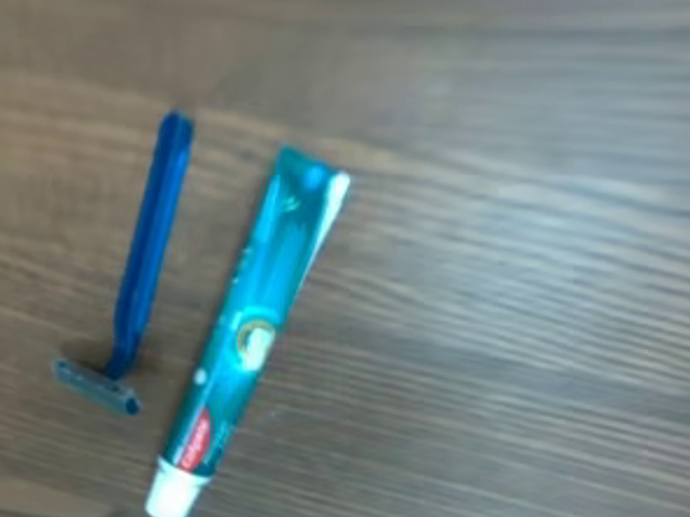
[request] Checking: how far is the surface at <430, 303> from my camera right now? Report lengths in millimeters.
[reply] 289 mm
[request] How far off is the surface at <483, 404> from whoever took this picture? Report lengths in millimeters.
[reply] 287 mm
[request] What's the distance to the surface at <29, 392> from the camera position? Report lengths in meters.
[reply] 0.29 m
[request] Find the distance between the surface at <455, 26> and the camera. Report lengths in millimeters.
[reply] 292 mm
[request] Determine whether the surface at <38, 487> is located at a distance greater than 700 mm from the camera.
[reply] no
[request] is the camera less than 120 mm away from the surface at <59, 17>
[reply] no
